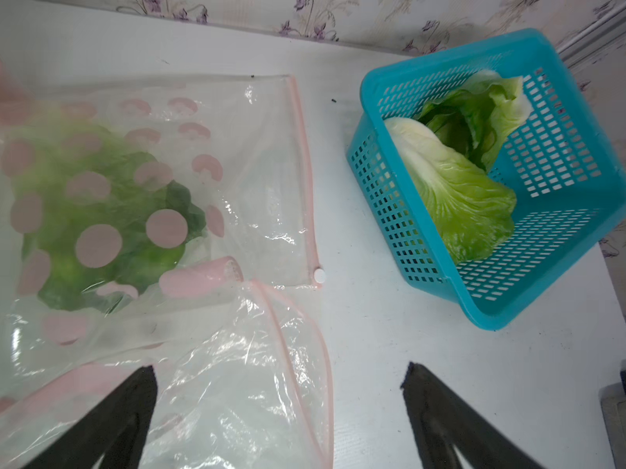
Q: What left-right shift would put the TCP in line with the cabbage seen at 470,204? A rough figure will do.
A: Right by 21 cm.
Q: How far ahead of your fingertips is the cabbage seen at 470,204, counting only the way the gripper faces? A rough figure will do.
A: Around 21 cm.
